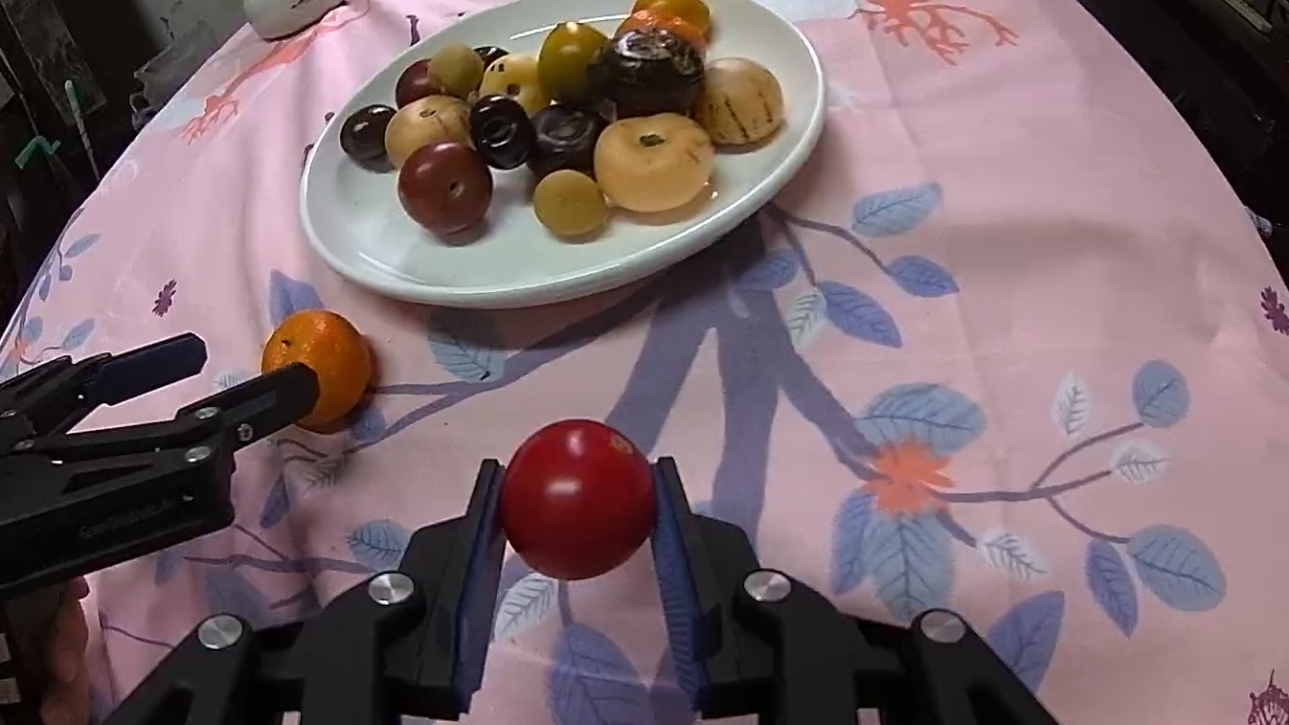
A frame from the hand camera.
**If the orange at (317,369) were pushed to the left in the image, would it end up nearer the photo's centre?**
No.

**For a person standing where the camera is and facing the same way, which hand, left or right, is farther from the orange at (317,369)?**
Right.

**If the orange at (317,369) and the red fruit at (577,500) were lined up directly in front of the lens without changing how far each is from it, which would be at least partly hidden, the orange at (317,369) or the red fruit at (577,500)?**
The orange.

